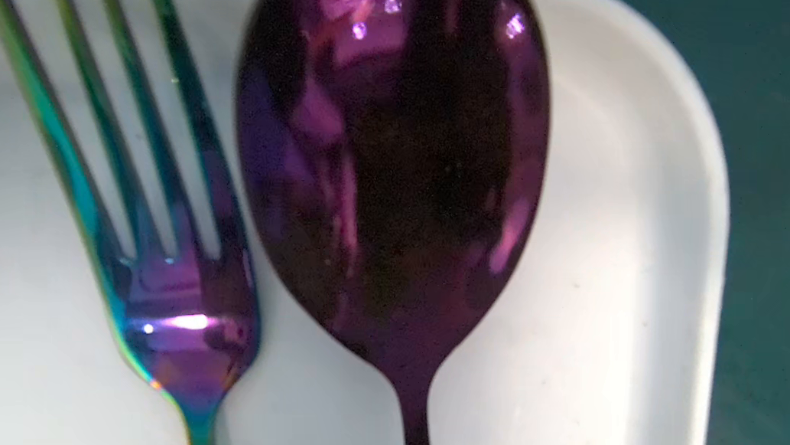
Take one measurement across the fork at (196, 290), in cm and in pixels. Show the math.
Physical span ≈ 2.3 cm
Opposite edges: (111, 320), (251, 271)
Apparent span = sqrt((251 - 111)^2 + (320 - 271)^2) = 148 px
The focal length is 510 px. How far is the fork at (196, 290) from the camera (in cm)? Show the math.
Depth = focal length * physical span / apparent span = 510 * 2.3 / 148 = 7.9 cm
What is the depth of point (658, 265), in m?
0.09
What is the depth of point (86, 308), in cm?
8.6
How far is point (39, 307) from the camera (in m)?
0.09
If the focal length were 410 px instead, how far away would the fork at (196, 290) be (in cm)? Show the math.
Depth = focal length * physical span / apparent span = 410 * 2.3 / 148 = 6.4 cm
